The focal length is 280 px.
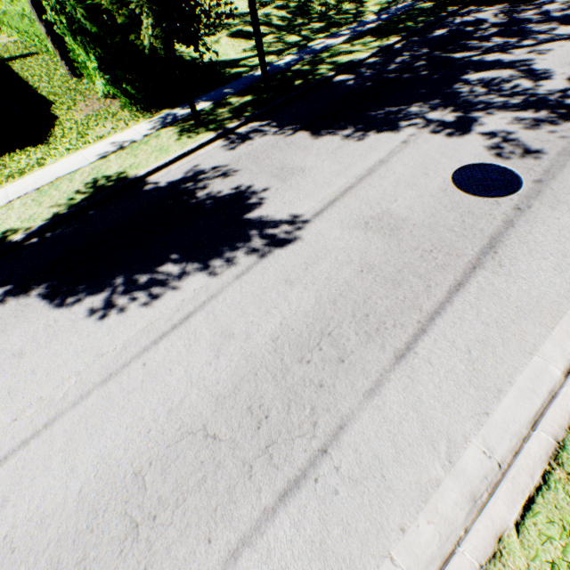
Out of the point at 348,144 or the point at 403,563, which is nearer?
the point at 403,563

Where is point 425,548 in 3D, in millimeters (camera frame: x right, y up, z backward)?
(1254, -2352, -2547)

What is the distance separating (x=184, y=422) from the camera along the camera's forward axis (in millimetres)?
3516

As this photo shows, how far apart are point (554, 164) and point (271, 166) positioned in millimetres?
5548

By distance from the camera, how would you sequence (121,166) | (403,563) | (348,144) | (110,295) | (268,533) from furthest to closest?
(121,166), (348,144), (110,295), (268,533), (403,563)

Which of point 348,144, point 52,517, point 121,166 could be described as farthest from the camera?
point 121,166

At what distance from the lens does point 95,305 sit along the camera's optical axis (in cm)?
494

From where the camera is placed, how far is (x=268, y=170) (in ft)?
22.0

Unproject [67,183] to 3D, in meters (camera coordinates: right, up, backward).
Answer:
(-5.91, 2.77, -7.73)

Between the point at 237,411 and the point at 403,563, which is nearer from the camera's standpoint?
the point at 403,563

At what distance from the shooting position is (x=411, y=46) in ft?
33.6

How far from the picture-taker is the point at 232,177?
267 inches

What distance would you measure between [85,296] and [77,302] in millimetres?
170

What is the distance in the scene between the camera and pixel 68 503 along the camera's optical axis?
3.18 meters

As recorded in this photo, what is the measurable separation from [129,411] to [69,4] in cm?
1183

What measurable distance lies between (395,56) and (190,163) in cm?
824

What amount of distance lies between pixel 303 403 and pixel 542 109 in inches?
326

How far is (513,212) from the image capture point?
4715mm

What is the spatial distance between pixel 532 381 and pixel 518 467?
1000 mm

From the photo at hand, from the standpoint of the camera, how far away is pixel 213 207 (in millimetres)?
6168

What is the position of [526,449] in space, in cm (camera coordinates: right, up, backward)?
(235, -160, -278)

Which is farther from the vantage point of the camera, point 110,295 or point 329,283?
point 110,295

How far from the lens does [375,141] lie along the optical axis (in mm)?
6738
